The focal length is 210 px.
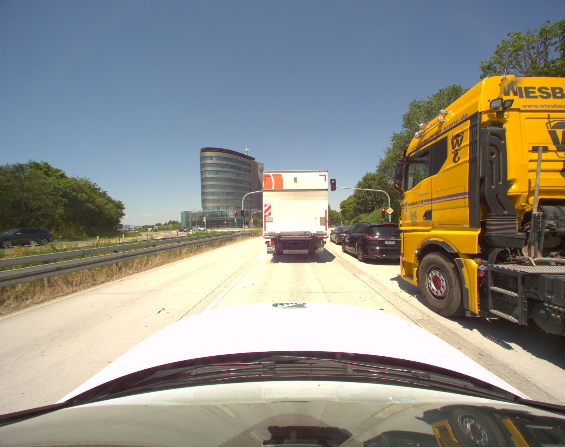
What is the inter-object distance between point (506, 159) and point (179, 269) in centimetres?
862

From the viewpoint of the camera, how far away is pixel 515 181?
2.93 metres

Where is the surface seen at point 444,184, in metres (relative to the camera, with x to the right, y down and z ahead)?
(2.60, -0.62, 3.48)

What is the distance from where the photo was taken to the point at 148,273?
7.06m

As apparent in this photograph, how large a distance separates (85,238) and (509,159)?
41.1m

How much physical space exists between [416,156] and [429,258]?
210 centimetres

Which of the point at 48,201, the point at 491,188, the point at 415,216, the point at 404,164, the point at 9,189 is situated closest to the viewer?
the point at 491,188

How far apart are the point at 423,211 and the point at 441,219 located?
480mm

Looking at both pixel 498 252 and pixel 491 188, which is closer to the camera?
pixel 491 188

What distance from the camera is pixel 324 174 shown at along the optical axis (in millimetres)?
8055

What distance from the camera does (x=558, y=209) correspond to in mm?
2936

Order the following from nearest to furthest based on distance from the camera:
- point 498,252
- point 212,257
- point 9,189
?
point 498,252, point 212,257, point 9,189

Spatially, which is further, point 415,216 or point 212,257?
point 212,257

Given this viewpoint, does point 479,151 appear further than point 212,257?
No

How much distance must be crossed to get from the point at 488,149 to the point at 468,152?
210 millimetres

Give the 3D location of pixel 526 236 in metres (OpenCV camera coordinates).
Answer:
(3.28, 0.19, 2.89)

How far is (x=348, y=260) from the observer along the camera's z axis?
8.75 m

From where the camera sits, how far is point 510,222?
117 inches

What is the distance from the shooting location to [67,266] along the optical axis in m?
5.41

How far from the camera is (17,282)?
4.36 metres

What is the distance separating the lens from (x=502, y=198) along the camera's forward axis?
2.97 m

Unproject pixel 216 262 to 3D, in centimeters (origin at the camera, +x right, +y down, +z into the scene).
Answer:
(-289, 165, 873)

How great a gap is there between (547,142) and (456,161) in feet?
3.65
